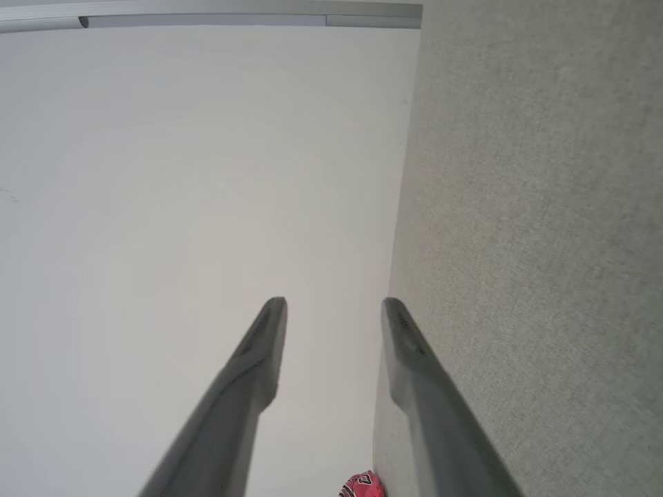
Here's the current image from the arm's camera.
What distance is the spot at pixel 3,79 from the camera at in m? Tell me briefly.
Looks like 0.448 m.

Pick the nearer of the spot at pixel 569,286 and the spot at pixel 7,268. Answer in a sentence.
The spot at pixel 569,286 sits closer.

what depth is the spot at pixel 550,250 at
In m, please. Answer in a sentence.
It's about 0.163 m away.

what is distance of the spot at pixel 594,50 to the camera
In m, please. Answer in a sentence.
The depth is 0.131 m.

In the actual world, the spot at pixel 594,50 is how far from the spot at pixel 3,79 in m? Tell me briefly.
Around 0.663 m, point to point.

How much distance separates the camera from the spot at pixel 631,466 in m? Tell me briefly.
Close to 0.130 m.

How long would a straight line from the spot at pixel 7,268 to the spot at pixel 569,286 be in m? Tell me briefly.
approx 0.704 m

What depth does the camera see the spot at pixel 136,121 at in m? Tell me briefly.
0.480 m.

